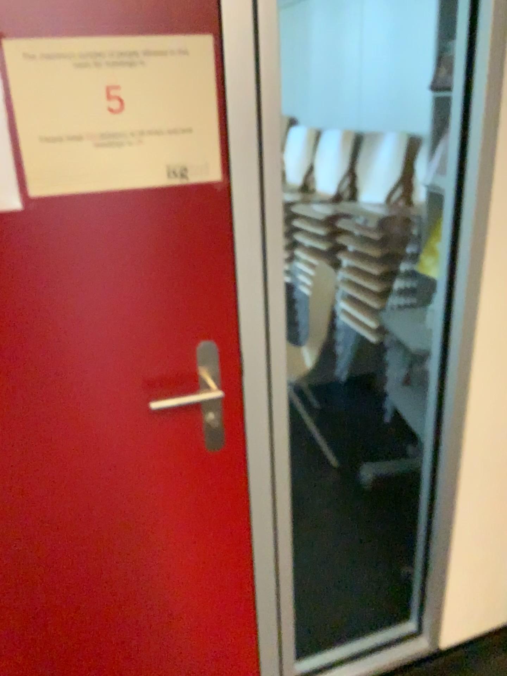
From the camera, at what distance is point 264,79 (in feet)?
2.97

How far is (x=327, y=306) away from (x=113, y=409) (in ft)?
7.32

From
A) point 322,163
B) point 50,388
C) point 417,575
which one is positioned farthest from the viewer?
point 322,163

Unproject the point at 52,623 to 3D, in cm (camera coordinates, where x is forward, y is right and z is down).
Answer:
(112, -39, 57)

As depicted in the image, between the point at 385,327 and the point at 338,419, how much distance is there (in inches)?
22.0

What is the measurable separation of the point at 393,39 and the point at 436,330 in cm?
225

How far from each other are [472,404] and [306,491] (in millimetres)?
1236

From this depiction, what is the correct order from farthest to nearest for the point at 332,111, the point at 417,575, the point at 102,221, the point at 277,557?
the point at 332,111 > the point at 417,575 > the point at 277,557 > the point at 102,221

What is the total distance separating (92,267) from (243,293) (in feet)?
0.87

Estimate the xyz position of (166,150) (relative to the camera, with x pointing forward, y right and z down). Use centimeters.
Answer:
(89, -13, -28)

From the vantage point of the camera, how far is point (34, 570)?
3.52ft

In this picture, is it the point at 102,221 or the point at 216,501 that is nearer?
the point at 102,221

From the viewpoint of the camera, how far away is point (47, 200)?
859 millimetres

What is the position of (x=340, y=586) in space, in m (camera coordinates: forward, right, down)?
(1.93, 0.30, 0.86)

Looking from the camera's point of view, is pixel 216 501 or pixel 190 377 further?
pixel 216 501

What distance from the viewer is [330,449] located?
268 centimetres

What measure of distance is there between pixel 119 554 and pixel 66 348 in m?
0.45

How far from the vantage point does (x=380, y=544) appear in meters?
2.10

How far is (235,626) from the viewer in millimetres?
1301

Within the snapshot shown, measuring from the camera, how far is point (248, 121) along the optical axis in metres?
0.92

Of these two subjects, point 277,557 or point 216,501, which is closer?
point 216,501

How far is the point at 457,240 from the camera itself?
127cm

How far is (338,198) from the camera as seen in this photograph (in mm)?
2906
